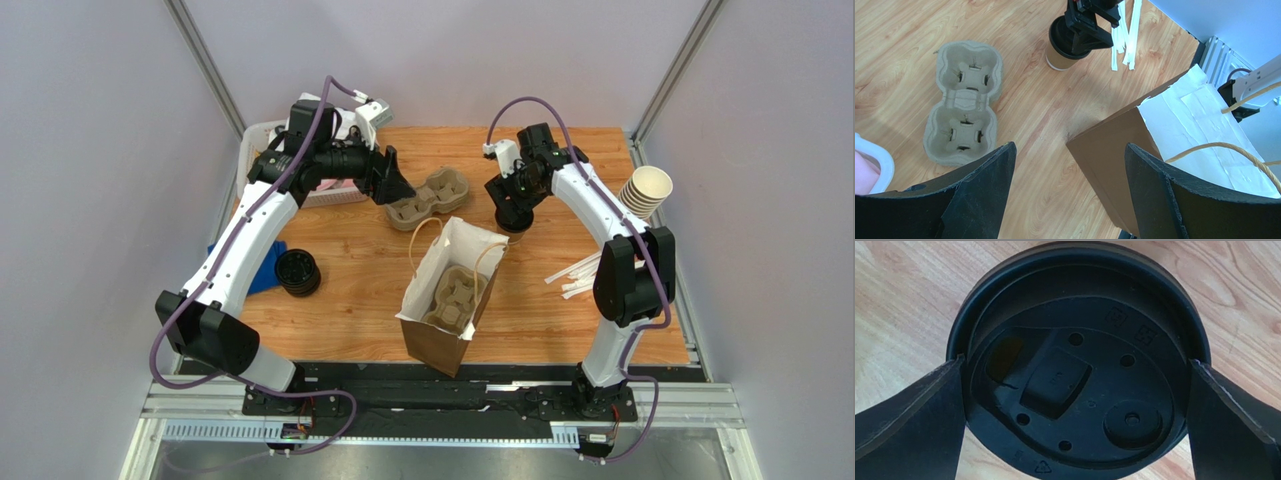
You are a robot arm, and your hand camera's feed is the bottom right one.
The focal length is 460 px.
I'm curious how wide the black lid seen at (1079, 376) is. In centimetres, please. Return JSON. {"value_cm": 7.6}
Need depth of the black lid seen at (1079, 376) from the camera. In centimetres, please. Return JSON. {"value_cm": 14.0}
